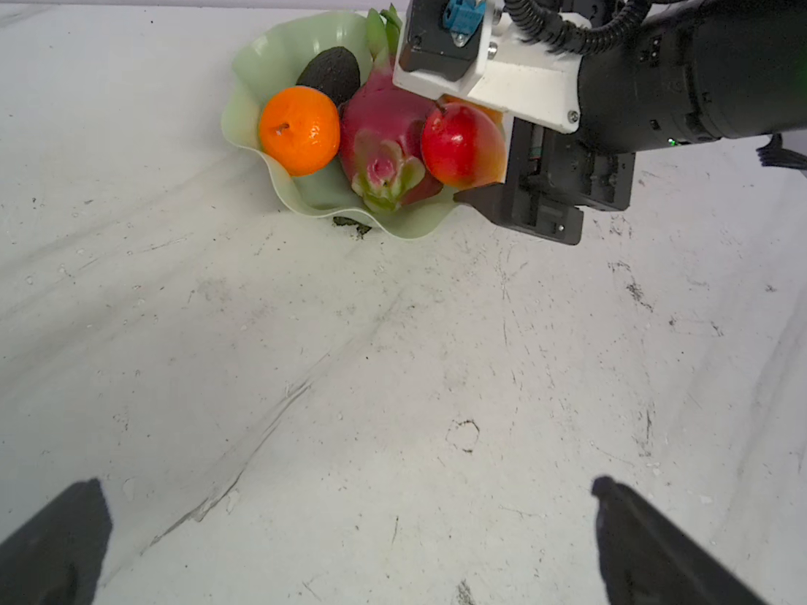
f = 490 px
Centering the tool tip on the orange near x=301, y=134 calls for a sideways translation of 3.4 cm to the left.
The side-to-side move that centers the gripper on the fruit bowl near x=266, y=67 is 6.9 cm to the left.
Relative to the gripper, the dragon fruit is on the right.
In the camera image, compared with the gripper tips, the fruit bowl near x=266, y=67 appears higher.
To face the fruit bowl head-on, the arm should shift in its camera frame up.
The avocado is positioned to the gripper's left.
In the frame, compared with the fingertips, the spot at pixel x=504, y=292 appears higher.
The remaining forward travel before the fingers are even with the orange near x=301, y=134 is 26.8 cm.
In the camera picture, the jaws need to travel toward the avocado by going up.
